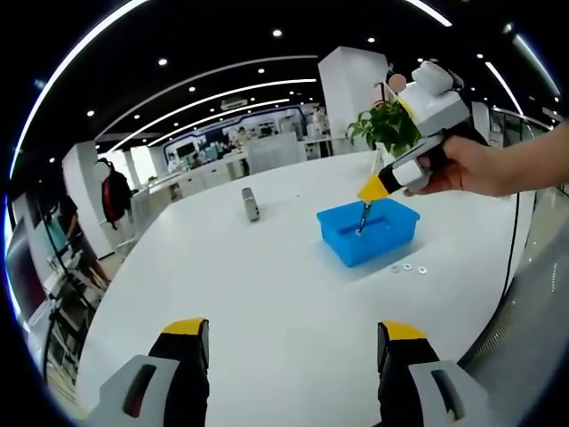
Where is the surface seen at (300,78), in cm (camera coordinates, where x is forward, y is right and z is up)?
(378.4, 16.5, 401.5)

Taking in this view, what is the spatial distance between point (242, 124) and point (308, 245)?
5565 millimetres

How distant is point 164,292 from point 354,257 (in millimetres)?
381

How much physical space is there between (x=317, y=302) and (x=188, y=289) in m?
0.248

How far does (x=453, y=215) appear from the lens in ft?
1.146

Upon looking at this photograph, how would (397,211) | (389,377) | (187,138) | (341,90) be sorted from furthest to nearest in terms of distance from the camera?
(187,138) > (341,90) > (397,211) > (389,377)

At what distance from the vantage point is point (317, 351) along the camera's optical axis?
184 mm

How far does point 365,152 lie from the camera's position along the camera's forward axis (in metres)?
1.139

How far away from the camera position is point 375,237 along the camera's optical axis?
0.278m

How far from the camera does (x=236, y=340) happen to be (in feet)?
0.697

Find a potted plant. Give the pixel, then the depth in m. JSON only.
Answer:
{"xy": [381, 128], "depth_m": 0.584}

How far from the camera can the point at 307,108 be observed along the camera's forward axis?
4.835 m

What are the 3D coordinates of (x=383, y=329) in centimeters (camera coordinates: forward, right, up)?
(8.5, 4.9, -5.5)

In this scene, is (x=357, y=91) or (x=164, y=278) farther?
(x=357, y=91)

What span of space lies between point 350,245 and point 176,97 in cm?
493.5

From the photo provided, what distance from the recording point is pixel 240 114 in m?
4.663

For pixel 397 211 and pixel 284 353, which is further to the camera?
pixel 397 211

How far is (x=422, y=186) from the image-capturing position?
0.177 meters
